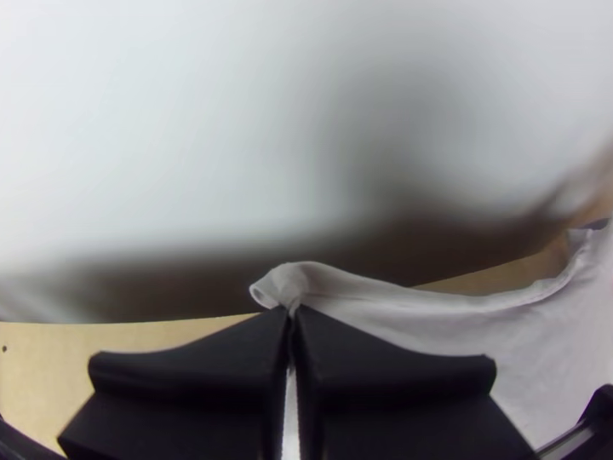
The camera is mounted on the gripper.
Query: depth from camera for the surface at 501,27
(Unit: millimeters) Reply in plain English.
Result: Measured from the camera, the surface at 501,27 is 171 millimeters away.
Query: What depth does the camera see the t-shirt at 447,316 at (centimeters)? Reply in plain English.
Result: The estimated depth of the t-shirt at 447,316 from the camera is 22.8 centimeters.
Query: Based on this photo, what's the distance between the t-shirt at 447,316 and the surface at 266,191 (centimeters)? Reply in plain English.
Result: The segment joining the t-shirt at 447,316 and the surface at 266,191 has a length of 20.2 centimeters.
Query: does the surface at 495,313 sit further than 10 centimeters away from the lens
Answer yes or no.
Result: Yes
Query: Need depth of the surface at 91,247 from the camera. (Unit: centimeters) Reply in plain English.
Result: The depth of the surface at 91,247 is 27.5 centimeters.
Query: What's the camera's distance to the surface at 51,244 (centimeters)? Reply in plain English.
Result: The surface at 51,244 is at a depth of 25.2 centimeters.
